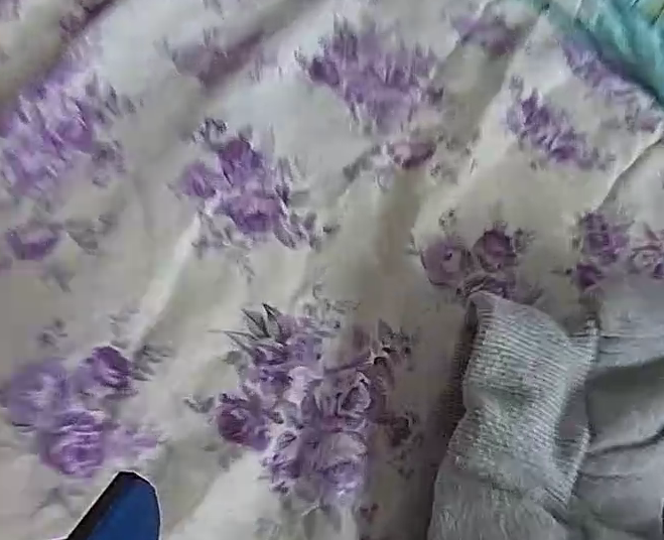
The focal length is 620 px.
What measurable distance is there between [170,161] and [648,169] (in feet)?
0.77

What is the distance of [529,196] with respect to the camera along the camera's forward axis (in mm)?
261

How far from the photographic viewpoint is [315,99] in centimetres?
26.5

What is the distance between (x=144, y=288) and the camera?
19.7 cm

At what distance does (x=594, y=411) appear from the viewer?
17.9cm

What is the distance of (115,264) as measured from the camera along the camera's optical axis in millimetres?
199

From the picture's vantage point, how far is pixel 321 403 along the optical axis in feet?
0.62

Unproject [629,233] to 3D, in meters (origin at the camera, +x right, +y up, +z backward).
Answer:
(0.135, 0.018, -0.262)

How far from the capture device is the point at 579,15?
34.6cm

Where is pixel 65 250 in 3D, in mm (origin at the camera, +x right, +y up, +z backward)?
(-91, 8, -198)

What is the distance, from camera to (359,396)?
0.19 meters

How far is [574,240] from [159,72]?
19.5 cm

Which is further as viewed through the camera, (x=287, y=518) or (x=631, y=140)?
(x=631, y=140)

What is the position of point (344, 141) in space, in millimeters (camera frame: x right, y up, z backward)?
(4, 53, -254)

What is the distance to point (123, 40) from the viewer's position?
25.4cm

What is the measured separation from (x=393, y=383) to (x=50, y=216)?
13.3 centimetres

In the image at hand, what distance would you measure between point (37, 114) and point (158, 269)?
0.276 ft

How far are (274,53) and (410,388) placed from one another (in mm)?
167

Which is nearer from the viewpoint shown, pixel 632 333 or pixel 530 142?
pixel 632 333

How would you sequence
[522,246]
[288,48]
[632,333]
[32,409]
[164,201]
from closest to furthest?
[32,409]
[632,333]
[164,201]
[522,246]
[288,48]

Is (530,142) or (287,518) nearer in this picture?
(287,518)

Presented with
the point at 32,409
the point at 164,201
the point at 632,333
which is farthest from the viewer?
the point at 164,201
